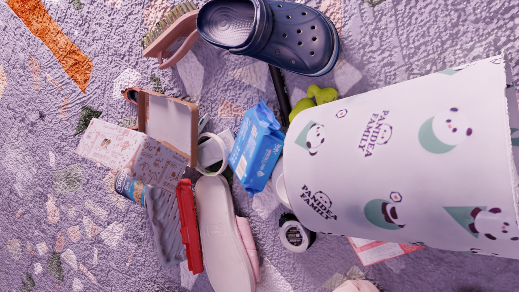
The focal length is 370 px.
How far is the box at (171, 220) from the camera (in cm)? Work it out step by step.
Endpoints: (181, 178), (196, 274)
Physical size ~ 20.3 cm
Size in pixels = sqrt((196 - 181)**2 + (274 - 178)**2) = 97 px
Distance from the camera = focal length * physical size / size in pixels = 370 * 20.3 / 97 = 77.4 cm
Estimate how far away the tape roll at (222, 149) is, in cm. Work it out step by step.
Endpoints: (211, 132), (211, 176)
Physical size ~ 8.5 cm
Size in pixels = 176 - 132 = 44 px
Distance from the camera = focal length * physical size / size in pixels = 370 * 8.5 / 44 = 71.5 cm
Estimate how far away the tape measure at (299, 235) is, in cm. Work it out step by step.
Endpoints: (279, 219), (311, 246)
Physical size ~ 7.6 cm
Size in pixels = sqrt((311 - 279)**2 + (246 - 219)**2) = 42 px
Distance from the camera = focal length * physical size / size in pixels = 370 * 7.6 / 42 = 67.0 cm
